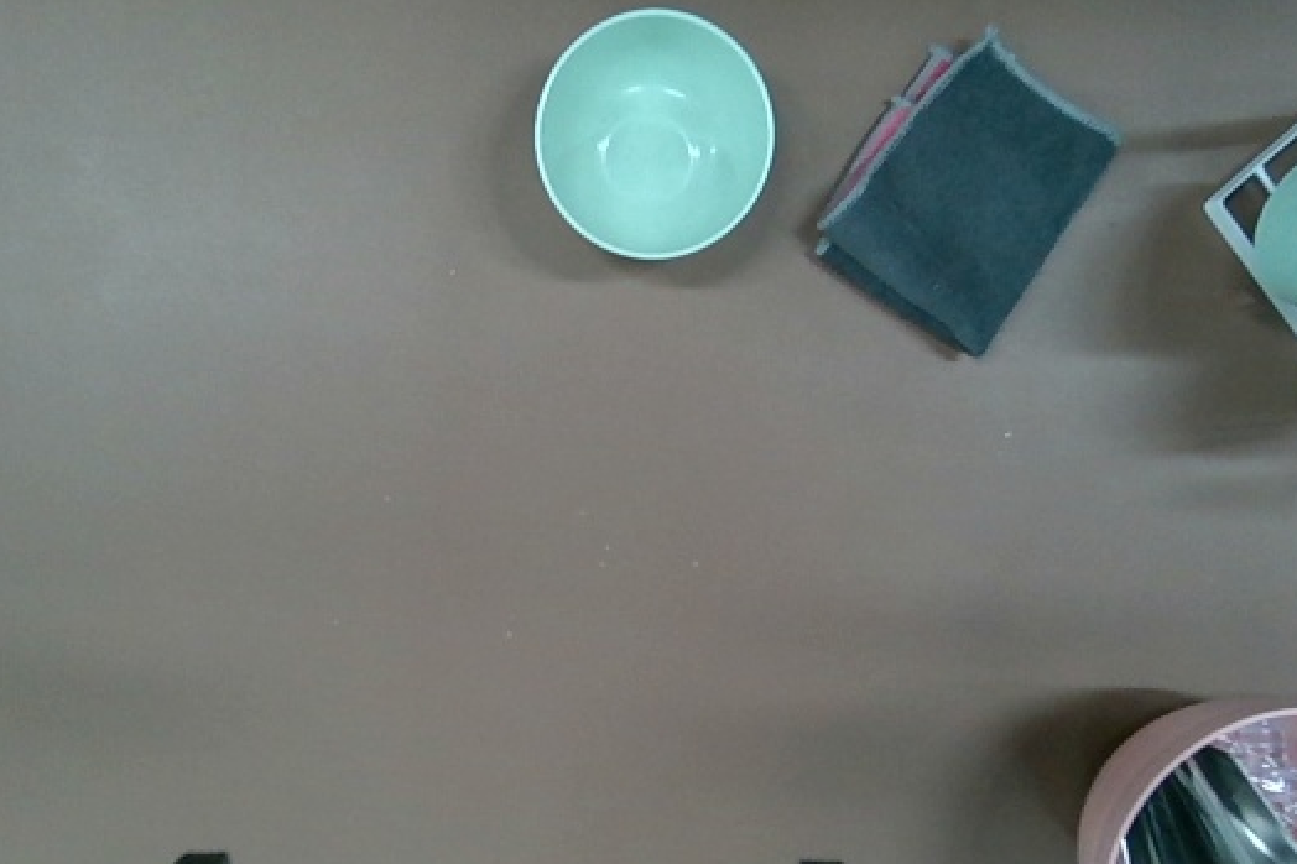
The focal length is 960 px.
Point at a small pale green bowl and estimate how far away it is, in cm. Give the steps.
Pixel: (654, 115)
Edges: (654, 11), (654, 258)
Size in pixels = 258 - 11 = 247 px
Real size ≈ 12.0 cm
Distance = focal length × real size / size in pixels = 960 × 12.0 / 247 = 46.6 cm
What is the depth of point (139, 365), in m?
0.55
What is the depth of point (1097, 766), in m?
0.59
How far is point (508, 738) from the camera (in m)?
0.59
